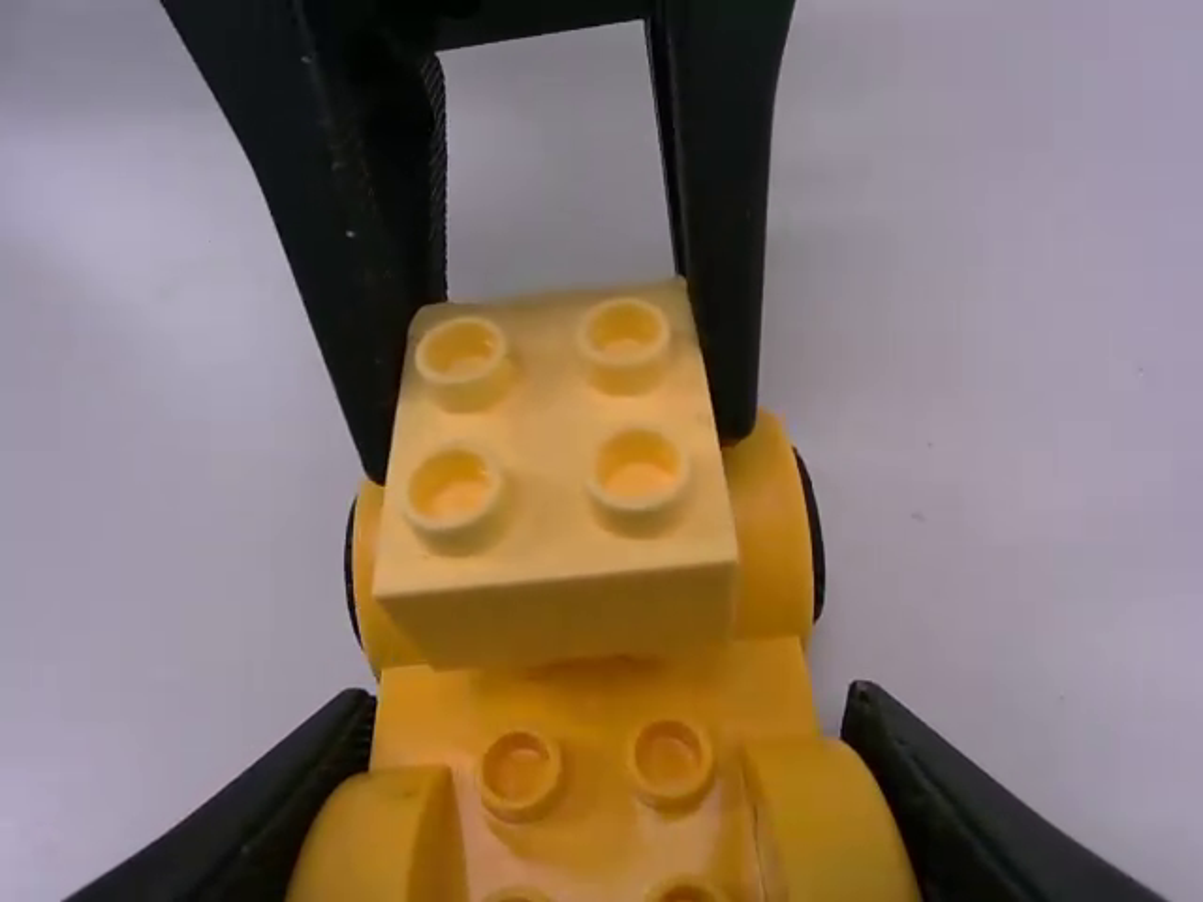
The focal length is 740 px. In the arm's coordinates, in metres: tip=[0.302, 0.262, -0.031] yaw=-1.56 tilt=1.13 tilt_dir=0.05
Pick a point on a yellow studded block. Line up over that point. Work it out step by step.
Yellow studded block: at (557, 525)
Going straight down, the gripper lands at: (609, 729)
Error right in the image ≈ -0.002 m
Error up in the image ≈ 0.006 m
Image right, in the arm's axes = (cos(yaw), sin(yaw)) = (cos(-1.56), sin(-1.56)) = (0.011, -1.000)
Image up, in the arm's axes = (-sin(yaw), cos(yaw)) = (1.000, 0.011)
Move = error right × image right + error up × image up = -0.002 × (0.011, -1.000) + 0.006 × (1.000, 0.011) = (0.006, 0.002) m
New position = tip + move = (0.302, 0.262) + (0.006, 0.002) = (0.308, 0.264) m
Length of the move = √(0.006² + 0.002²) = 0.006 m
Lined up already (within 0.02 m)? 0.006 < 0.02, so yes
